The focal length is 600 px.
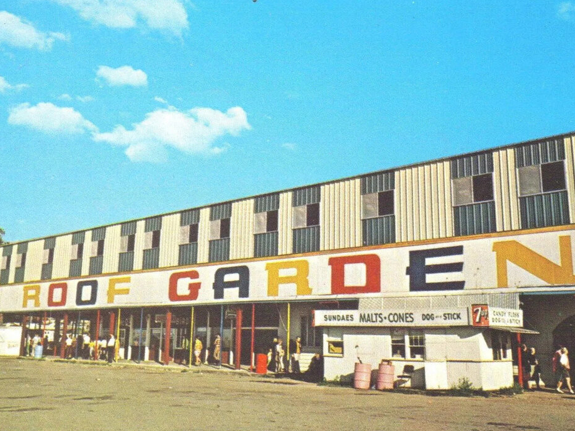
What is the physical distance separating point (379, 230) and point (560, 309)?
327 inches

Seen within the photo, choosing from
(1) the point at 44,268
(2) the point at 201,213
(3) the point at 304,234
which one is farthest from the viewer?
(1) the point at 44,268

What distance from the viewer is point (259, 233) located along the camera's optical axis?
3280cm

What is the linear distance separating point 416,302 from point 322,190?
8326mm

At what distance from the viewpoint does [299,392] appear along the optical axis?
19837mm

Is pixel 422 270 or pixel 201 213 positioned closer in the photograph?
pixel 422 270

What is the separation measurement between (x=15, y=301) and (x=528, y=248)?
40754 mm

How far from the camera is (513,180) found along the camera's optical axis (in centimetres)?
2378

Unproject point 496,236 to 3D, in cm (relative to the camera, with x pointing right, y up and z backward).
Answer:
(836, -84, -2374)

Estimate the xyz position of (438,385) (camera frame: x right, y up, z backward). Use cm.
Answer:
(514, -579, -2027)

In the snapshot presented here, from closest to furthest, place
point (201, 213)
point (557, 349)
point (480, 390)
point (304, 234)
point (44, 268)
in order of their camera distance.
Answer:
1. point (480, 390)
2. point (557, 349)
3. point (304, 234)
4. point (201, 213)
5. point (44, 268)

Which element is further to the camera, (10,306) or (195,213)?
(10,306)

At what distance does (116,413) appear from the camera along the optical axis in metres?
13.2

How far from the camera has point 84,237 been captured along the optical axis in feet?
144

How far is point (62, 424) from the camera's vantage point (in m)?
11.5

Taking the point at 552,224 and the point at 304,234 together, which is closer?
the point at 552,224

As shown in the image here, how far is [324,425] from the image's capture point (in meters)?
11.9

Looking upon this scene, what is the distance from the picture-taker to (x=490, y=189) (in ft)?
80.3

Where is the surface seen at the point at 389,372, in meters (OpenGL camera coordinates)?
(3.63, -5.60, -21.23)

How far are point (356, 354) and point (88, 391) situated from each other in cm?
998

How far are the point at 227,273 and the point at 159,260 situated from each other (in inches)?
251

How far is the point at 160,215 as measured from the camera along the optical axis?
38.6 metres

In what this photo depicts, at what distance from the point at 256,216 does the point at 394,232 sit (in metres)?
9.04
